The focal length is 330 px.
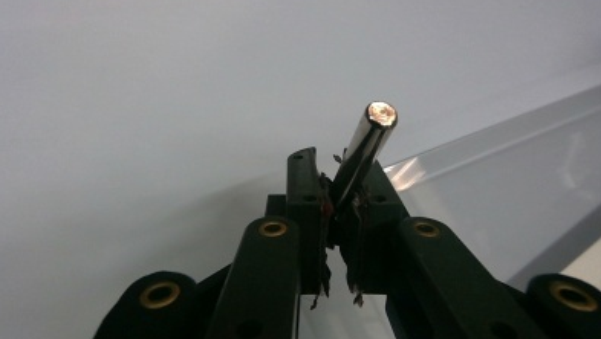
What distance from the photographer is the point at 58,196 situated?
123mm

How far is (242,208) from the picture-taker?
13.3cm

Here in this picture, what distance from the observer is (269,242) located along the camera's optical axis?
0.07 meters

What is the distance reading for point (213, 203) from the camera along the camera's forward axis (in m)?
0.13

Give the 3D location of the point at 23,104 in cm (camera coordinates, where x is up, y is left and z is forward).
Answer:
(2.8, 11.9, 14.1)

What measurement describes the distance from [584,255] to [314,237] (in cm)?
13.1

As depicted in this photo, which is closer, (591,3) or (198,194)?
(198,194)

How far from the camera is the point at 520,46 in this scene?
0.778ft

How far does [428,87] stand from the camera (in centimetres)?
19.4

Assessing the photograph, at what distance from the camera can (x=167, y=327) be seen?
2.04 inches

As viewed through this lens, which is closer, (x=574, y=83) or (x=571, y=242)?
(x=571, y=242)

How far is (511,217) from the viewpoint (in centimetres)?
14.3

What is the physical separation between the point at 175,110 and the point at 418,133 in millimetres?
121

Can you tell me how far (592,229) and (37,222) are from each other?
0.24 meters

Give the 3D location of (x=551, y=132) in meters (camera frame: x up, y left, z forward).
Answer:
(0.022, -0.145, 0.192)

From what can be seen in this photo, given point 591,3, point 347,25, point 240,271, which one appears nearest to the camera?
point 240,271

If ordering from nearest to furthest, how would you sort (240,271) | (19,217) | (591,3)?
1. (240,271)
2. (19,217)
3. (591,3)

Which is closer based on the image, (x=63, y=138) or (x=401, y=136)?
(x=63, y=138)

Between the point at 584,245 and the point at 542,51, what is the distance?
15.9cm

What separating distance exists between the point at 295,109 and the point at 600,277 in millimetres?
145

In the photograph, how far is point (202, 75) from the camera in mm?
168

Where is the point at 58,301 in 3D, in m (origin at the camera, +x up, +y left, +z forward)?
(-0.042, 0.077, 0.105)

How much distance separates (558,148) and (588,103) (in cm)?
6.0
